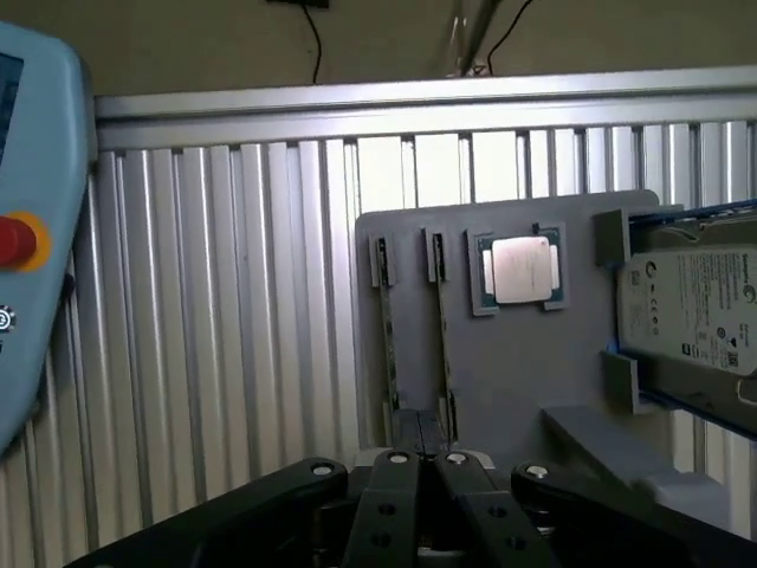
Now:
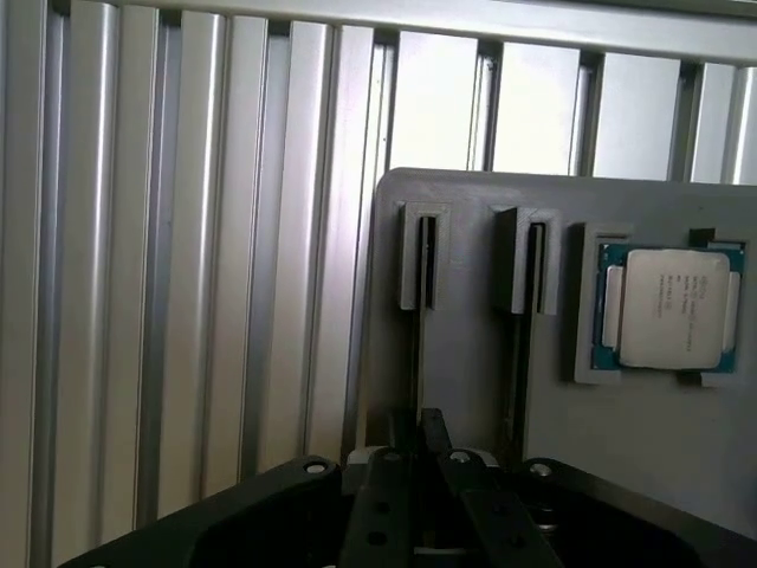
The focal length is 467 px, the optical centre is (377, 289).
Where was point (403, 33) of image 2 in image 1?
[359, 139]
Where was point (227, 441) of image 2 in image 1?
[292, 375]
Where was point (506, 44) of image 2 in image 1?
[416, 136]
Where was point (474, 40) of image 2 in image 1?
[398, 137]
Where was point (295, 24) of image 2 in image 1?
[301, 143]
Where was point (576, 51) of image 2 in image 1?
[455, 134]
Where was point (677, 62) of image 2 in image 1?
[512, 132]
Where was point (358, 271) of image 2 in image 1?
[352, 271]
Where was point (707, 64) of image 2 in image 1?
[531, 131]
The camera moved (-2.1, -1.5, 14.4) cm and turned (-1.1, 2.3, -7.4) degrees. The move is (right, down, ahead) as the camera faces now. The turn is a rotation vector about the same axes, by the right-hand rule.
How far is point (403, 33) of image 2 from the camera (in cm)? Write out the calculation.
Same point in image 1: (359, 139)
Lens distortion: small
With the camera's turn undone = (359, 139) rotated by (1.1, -2.3, 7.4) degrees = (360, 127)
Shift in y = 127 - 33 = 94 px
Pixels from centre = 127 - 289 = -162 px
Depth = (focal length · move down - pixels from centre · move ahead) / shift = (467 · (-1.5) - (-162) · 14.4) / 94 = (-700.5 - (-2332.8)) / 94 = 1632.3 / 94 = 17.4 cm
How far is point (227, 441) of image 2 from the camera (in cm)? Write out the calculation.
Same point in image 1: (292, 375)
Lens distortion: small
With the camera's turn undone = (292, 375) rotated by (1.1, -2.3, 7.4) degrees = (263, 354)
Shift in y = 354 - 441 = -87 px
Pixels from centre = 354 - 289 = 65 px
Depth = (focal length · move down - pixels from centre · move ahead) / shift = (467 · (-1.5) - 65 · 14.4) / (-87) = (-700.5 - 936) / (-87) = -1636.5 / (-87) = 18.8 cm
